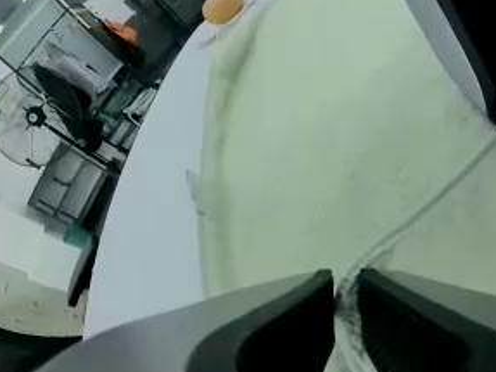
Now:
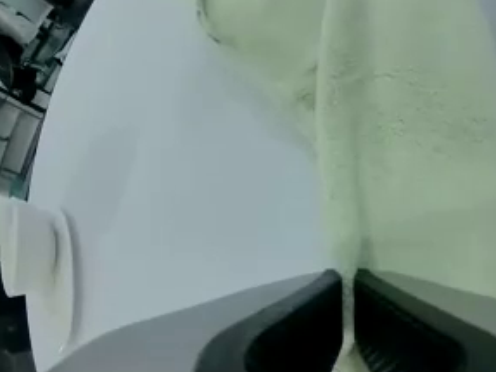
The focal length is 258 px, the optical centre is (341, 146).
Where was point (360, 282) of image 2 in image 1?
on the gripper
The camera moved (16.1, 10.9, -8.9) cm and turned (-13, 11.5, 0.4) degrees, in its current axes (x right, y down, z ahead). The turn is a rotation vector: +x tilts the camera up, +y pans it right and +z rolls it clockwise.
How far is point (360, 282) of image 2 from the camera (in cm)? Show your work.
Match in image 1: it moves with the camera, so can't triangulate
Estimated depth ≈ 9.3 cm
